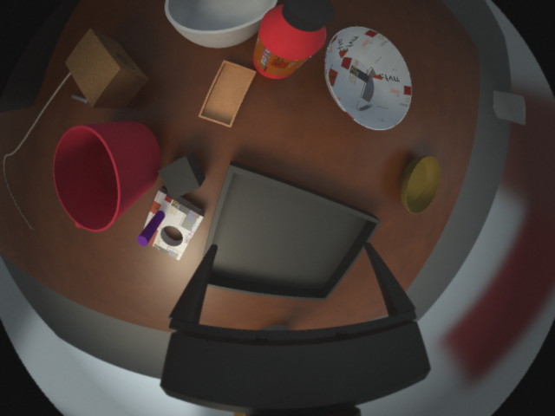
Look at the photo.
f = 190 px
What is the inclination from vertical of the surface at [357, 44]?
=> ~30°
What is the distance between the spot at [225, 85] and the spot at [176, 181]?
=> ~4 inches
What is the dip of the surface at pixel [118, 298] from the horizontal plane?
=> ~0°
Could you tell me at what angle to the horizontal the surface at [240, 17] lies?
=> ~0°
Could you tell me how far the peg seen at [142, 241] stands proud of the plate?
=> ~2 inches
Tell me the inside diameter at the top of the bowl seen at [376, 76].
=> ~5 inches
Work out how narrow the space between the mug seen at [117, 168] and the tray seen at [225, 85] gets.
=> ~2 inches
